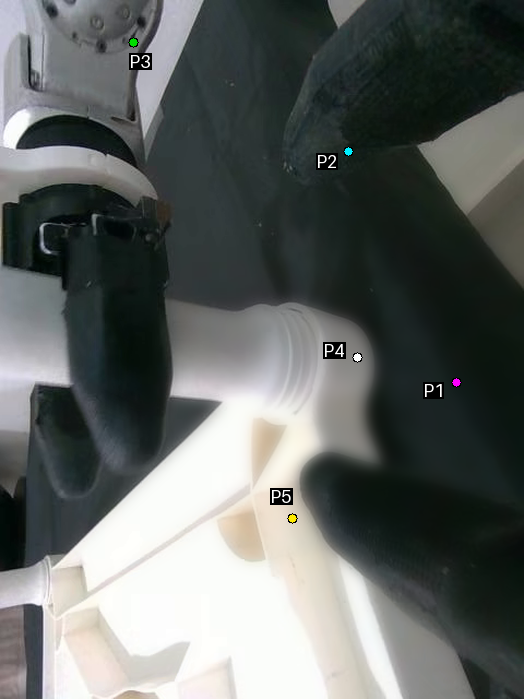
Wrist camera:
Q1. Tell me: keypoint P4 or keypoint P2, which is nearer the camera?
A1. keypoint P2

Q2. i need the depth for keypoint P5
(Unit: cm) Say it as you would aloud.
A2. twenty-one centimetres

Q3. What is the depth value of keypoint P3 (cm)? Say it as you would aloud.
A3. nineteen centimetres

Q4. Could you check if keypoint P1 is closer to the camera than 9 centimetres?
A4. no

